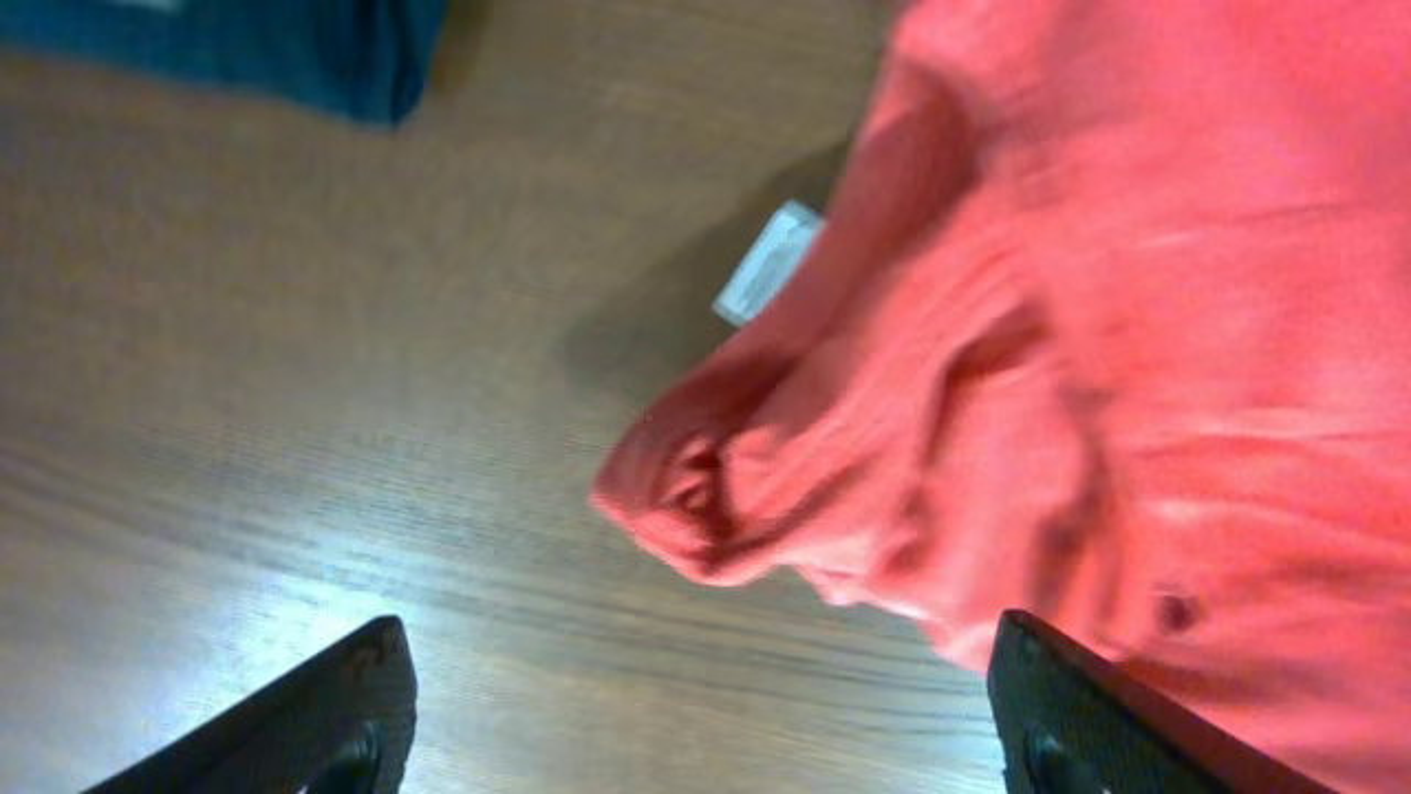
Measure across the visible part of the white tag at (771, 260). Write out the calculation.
Real size ≈ 3.8 cm
Opposite edges: (729, 323), (807, 209)
Size in the image = √((807 - 729)² + (323 - 209)²) = 138 px
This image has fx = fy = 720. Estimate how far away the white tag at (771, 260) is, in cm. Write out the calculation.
Distance = focal length × real size / size in the image = 720 × 3.8 / 138 = 19.8 cm
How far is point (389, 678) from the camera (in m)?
0.088
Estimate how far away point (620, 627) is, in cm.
23.0
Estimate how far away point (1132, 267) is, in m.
0.173
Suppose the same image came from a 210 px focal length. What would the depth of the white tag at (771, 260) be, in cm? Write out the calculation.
Distance = focal length × real size / size in the image = 210 × 3.8 / 138 = 5.8 cm
